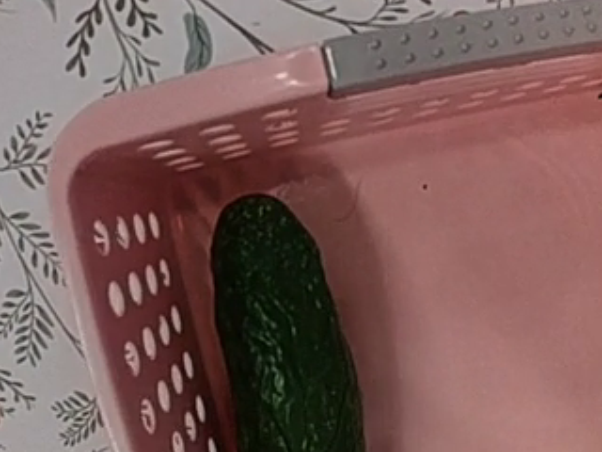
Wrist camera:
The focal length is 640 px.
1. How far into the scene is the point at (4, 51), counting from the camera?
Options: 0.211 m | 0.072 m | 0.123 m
0.211 m
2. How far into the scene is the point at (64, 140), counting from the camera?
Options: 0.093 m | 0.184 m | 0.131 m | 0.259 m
0.131 m
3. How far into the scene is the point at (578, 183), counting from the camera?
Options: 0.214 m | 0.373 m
0.214 m
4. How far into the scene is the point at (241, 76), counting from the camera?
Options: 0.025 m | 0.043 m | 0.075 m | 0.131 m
0.131 m
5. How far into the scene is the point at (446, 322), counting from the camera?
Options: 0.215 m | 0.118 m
0.215 m
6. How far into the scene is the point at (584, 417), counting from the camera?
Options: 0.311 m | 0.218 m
0.218 m
